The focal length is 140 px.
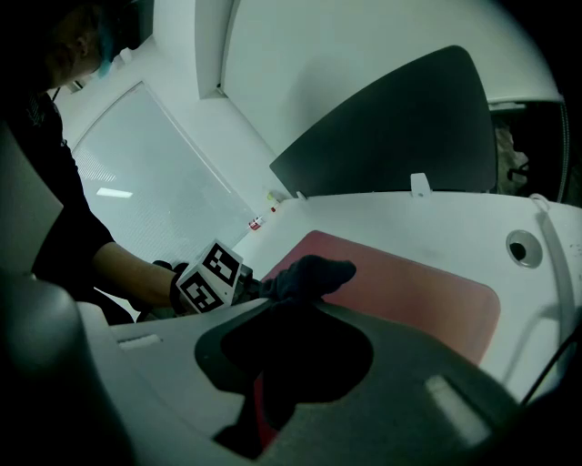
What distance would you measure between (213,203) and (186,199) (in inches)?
7.38

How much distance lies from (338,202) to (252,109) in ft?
2.540

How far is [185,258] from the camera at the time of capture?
2.717 ft

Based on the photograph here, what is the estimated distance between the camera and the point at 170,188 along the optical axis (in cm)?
73.3

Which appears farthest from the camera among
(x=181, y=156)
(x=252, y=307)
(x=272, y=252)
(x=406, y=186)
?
(x=181, y=156)

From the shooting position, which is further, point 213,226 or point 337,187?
point 213,226

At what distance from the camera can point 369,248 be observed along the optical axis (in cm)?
24.9

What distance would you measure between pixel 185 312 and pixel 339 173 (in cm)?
51.2

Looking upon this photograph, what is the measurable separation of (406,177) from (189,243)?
1.150 m

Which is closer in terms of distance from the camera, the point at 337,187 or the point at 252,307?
the point at 252,307

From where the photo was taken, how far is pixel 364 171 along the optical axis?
327 mm

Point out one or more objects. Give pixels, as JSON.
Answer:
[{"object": "cloth", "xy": [314, 273]}]

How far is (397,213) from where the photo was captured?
255 mm

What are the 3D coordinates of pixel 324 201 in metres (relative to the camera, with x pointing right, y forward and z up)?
(0.137, 0.544, 0.120)

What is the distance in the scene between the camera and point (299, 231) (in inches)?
19.48

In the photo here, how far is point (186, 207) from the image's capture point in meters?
0.797

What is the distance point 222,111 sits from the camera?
0.721 meters

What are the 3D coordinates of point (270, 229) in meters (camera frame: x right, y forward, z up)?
(-0.104, 0.709, 0.006)
